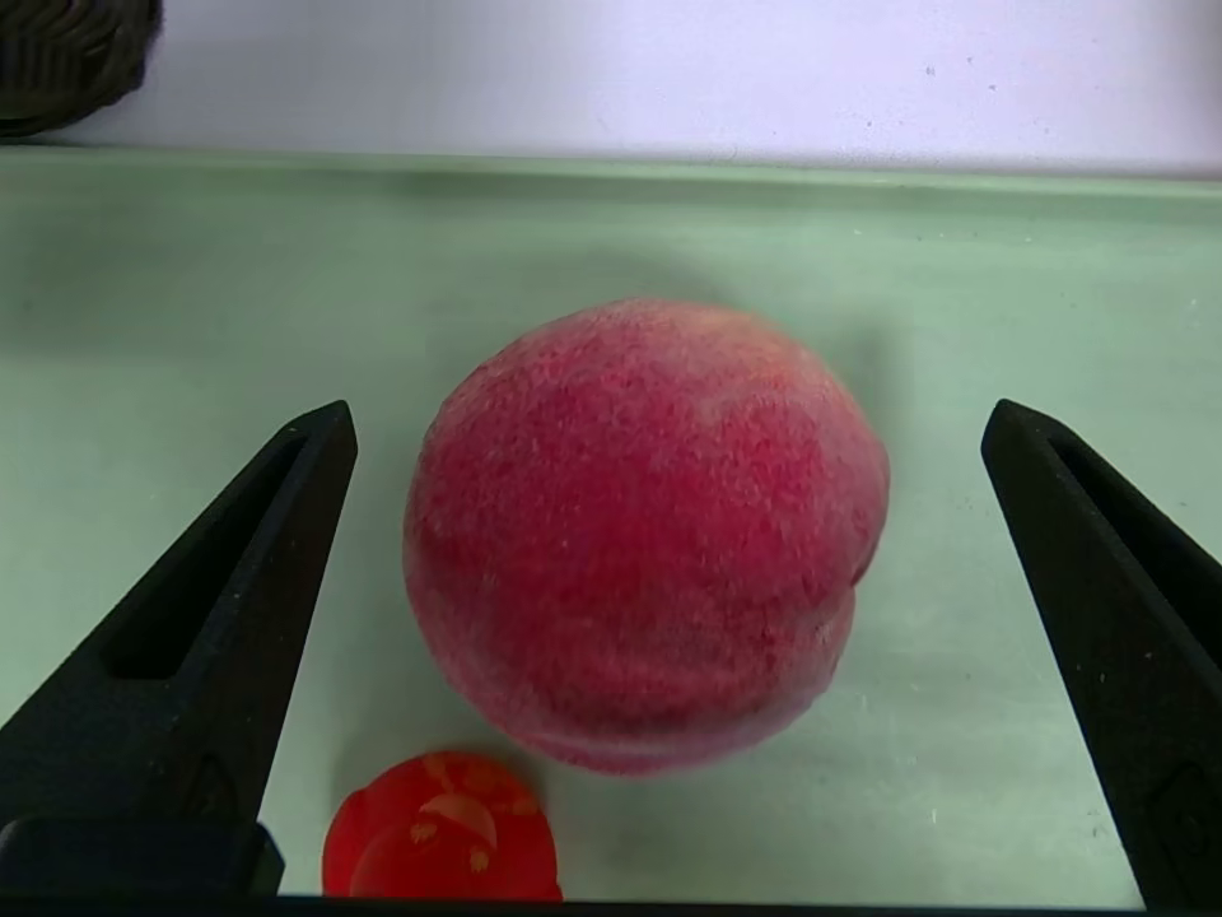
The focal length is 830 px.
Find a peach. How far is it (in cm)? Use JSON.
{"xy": [647, 498], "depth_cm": 9.3}
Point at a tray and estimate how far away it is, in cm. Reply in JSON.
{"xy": [93, 307], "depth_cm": 18.3}
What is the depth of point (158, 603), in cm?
8.7
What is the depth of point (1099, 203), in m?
0.16
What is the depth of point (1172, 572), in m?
0.09
